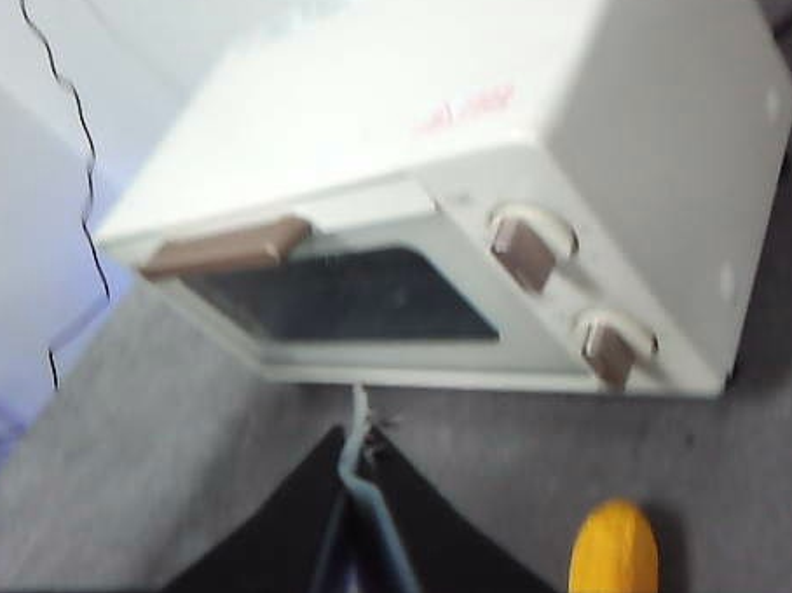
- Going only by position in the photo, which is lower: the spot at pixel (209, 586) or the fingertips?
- The spot at pixel (209, 586).
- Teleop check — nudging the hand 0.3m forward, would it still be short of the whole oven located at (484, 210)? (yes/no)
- No.
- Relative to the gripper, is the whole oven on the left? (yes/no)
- No.
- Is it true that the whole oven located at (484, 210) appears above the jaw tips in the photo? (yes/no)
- Yes.
